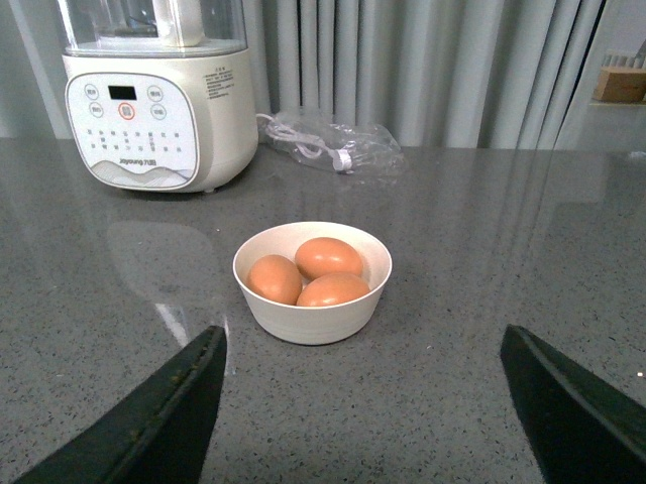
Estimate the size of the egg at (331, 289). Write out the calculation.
True span: about 4.9 cm
Edge pixels: (298, 297), (365, 281)
Span in the image = sqrt((365 - 298)^2 + (297 - 281)^2) = 69 px
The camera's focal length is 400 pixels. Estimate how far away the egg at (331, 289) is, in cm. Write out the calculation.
Distance = focal length * true span / span in the image = 400 * 4.9 / 69 = 28.4 cm
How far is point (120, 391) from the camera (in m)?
0.254
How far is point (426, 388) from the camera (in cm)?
25.7
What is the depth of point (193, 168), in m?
0.466
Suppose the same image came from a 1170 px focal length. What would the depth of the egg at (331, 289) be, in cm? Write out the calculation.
Distance = focal length * true span / span in the image = 1170 * 4.9 / 69 = 83.1 cm
